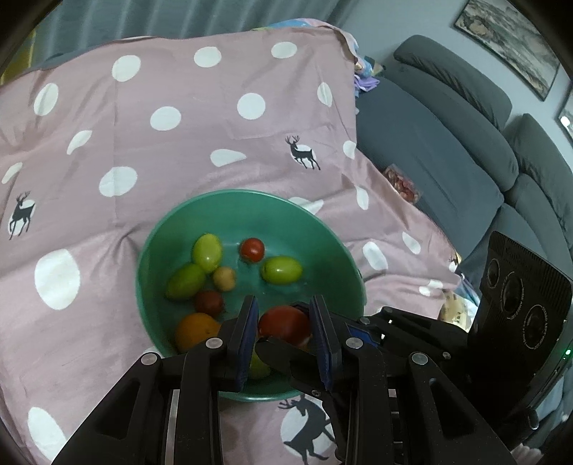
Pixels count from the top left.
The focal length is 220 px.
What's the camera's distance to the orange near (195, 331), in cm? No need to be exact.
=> 17
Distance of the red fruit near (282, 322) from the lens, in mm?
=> 110
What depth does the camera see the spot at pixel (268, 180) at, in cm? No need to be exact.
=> 38
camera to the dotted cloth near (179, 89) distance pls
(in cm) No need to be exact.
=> 36
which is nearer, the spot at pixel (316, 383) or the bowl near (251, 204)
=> spot at pixel (316, 383)
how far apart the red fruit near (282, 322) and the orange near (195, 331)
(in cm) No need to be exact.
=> 10
